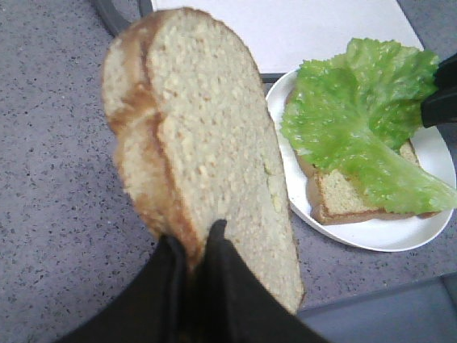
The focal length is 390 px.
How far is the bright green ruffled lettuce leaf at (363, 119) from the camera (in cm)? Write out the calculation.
Physical span ≈ 13.7 cm
Edge pixels: (352, 40), (375, 204)
Span in the image = √((375 − 352)² + (204 − 40)²) = 166 px
Depth = focal length × physical span / span in the image = 390 × 13.7 / 166 = 32.2 cm
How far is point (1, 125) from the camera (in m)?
0.292
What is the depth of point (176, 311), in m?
0.088
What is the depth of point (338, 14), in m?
0.437
